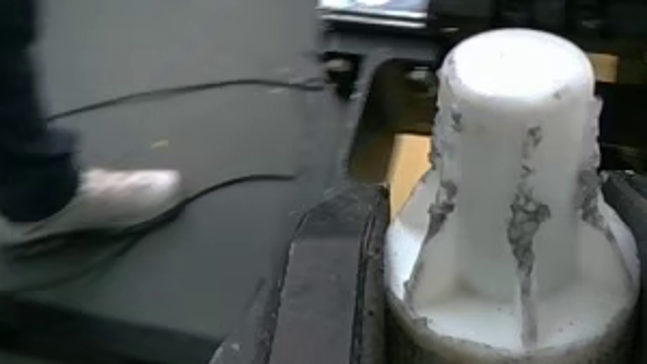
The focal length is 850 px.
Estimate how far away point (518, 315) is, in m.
0.08
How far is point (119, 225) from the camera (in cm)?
108.1
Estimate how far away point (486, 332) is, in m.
0.08
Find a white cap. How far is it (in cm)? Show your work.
Pixel: (510, 263)
Opposite edges: (386, 259), (634, 253)
Apparent size = √((634 - 386)² + (259 - 253)²) = 248 px
True size ≈ 2.4 cm
Depth = focal length × true size / apparent size = 850 × 2.4 / 248 = 8.2 cm
